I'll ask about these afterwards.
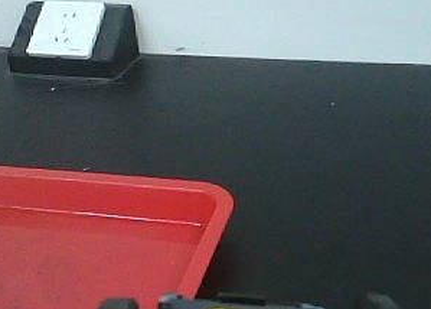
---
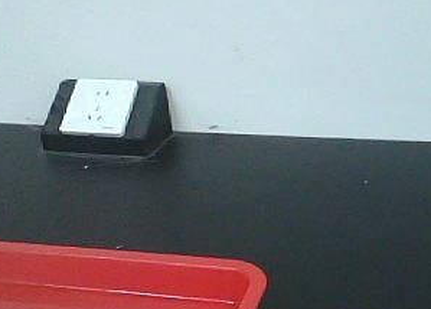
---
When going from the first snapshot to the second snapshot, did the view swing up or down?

up

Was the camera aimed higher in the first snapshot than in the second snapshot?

no

